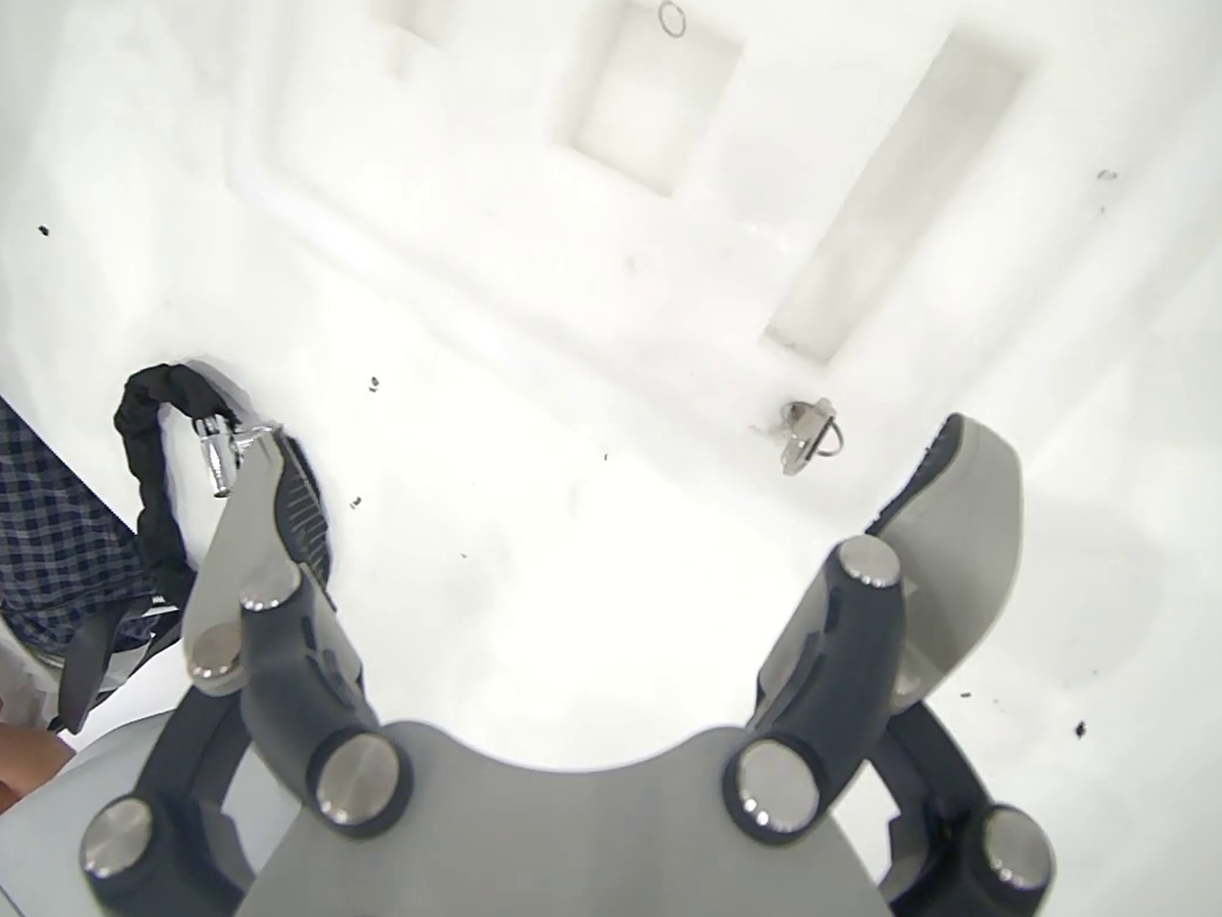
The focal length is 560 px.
Width of the small metal key at <812, 429> please. (in mm) -> Maybe 17 mm.
How far does the small metal key at <812, 429> lie from the point of view of this shot, in mm? -> 173 mm.
